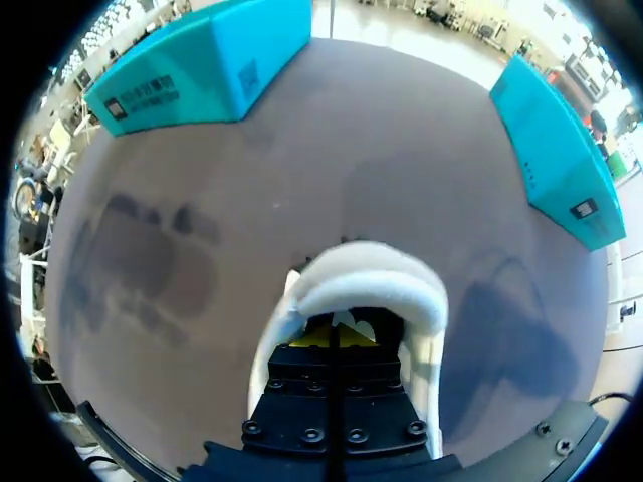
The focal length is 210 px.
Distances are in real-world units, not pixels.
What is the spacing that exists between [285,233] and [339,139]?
11.6cm

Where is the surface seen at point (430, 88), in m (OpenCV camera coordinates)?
(0.157, -0.261, 0.251)

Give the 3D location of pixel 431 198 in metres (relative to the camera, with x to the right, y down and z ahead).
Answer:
(0.096, -0.049, 0.194)

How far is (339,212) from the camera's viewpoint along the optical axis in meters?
0.18

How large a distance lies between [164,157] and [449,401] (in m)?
0.43

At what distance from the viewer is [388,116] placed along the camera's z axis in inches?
8.62

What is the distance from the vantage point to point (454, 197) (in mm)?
197

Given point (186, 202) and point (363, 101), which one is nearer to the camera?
point (186, 202)

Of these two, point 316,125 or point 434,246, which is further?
point 316,125

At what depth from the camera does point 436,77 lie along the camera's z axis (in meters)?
0.27

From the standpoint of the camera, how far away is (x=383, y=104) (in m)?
0.23

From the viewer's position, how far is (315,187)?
0.19 m

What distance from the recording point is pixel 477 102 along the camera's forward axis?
261 mm

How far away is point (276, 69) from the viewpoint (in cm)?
22.2

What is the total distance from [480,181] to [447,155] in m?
0.05

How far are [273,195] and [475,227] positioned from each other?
0.21m

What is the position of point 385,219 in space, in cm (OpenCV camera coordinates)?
(4.4, -2.5, 18.4)

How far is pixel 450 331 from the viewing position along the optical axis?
0.16m

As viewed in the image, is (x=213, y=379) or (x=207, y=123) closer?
(x=213, y=379)

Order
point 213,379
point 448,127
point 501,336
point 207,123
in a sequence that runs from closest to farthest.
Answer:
point 213,379 → point 501,336 → point 207,123 → point 448,127

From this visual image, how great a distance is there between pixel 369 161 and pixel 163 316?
0.847 ft

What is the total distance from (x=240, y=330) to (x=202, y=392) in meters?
0.08

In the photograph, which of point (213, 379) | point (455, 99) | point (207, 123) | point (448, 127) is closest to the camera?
point (213, 379)
